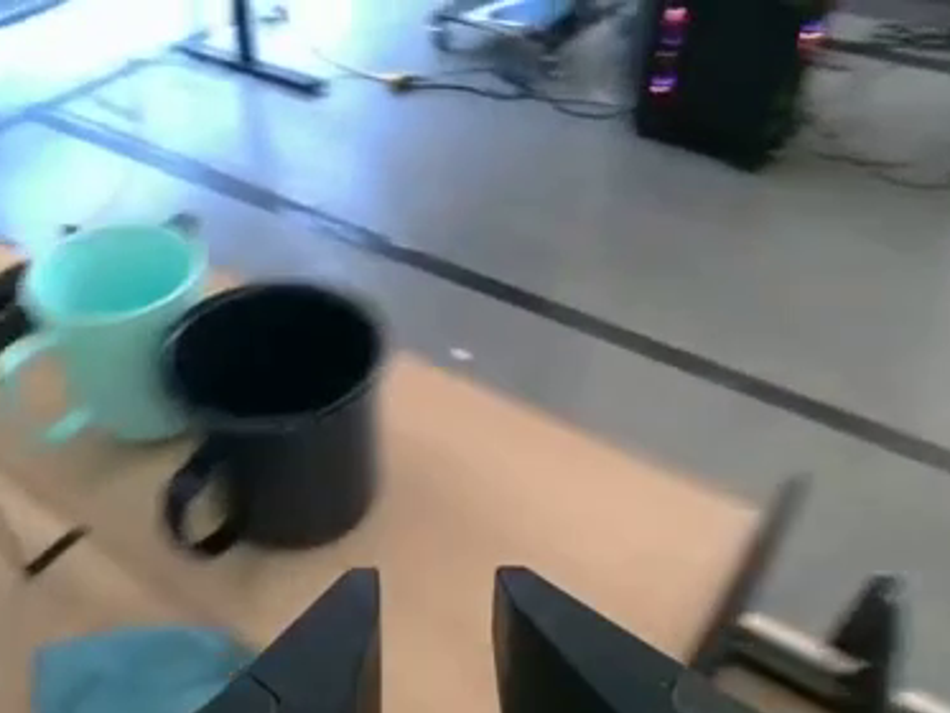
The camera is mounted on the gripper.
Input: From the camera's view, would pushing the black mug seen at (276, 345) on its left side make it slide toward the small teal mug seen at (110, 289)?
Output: no
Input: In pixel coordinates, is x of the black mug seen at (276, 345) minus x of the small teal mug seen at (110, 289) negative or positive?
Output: positive
